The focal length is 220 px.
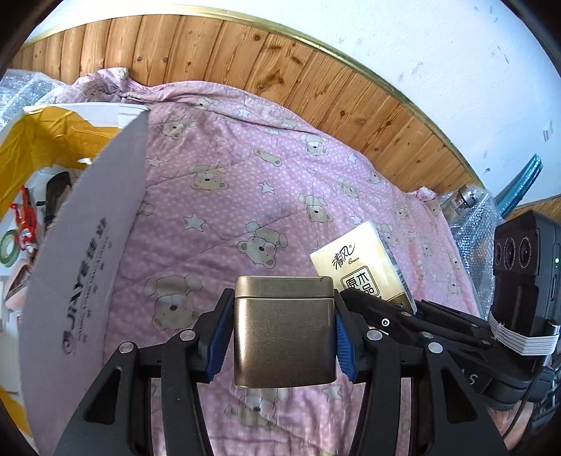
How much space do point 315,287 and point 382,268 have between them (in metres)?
0.061

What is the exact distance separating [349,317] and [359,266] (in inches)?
2.23

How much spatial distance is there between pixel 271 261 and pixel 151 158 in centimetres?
23.6

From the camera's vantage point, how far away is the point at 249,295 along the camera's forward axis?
90 mm

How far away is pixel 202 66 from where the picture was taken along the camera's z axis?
12.19 inches

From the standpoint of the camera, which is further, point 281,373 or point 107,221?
point 107,221

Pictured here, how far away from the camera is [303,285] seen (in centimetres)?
9.5

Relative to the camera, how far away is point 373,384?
52 mm

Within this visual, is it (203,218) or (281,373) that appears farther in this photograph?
(203,218)

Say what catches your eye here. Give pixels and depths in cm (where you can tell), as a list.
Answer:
- white wall (421, 42)
- pink quilt (245, 182): 31.8 cm

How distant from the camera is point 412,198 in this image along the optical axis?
0.571 metres

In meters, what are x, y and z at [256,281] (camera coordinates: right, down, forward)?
(-0.010, 0.019, 0.092)

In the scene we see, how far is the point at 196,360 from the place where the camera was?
6.6 centimetres

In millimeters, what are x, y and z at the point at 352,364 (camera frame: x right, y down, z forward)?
(27, 47, 67)

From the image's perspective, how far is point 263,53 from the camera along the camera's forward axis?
0.987 ft

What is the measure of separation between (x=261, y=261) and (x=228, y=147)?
0.683ft

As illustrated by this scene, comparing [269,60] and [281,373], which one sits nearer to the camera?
[281,373]

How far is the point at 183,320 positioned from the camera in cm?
18.2
